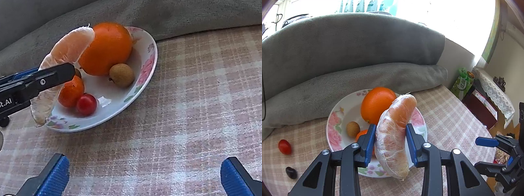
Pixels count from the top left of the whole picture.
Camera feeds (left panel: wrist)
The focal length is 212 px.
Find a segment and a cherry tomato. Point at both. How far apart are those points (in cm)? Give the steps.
Segment: at (66, 49), depth ≈ 19.5 cm
Cherry tomato: at (86, 104), depth ≈ 24.0 cm
Difference across the image ≈ 5.6 cm
Depth difference = 24.0 − 19.5 = 4.5 cm
Distance = √(difference across the image² + depth difference²) = √(5.6² + 4.5²) = 7.2 cm
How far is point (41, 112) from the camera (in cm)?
18.9
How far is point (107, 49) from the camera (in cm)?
24.2
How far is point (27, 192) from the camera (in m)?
0.075
